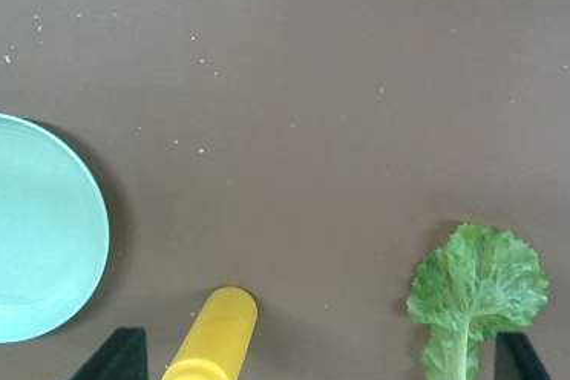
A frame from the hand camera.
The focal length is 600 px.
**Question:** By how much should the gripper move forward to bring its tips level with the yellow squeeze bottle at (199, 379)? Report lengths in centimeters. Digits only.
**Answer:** 21.1

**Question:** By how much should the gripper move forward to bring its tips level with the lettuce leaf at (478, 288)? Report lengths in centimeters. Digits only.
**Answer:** 33.9

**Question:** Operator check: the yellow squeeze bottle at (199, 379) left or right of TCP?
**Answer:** left

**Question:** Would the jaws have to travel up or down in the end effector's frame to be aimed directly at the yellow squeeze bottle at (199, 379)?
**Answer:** down

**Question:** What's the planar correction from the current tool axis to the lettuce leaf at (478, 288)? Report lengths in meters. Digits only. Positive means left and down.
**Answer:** -0.112, 0.118

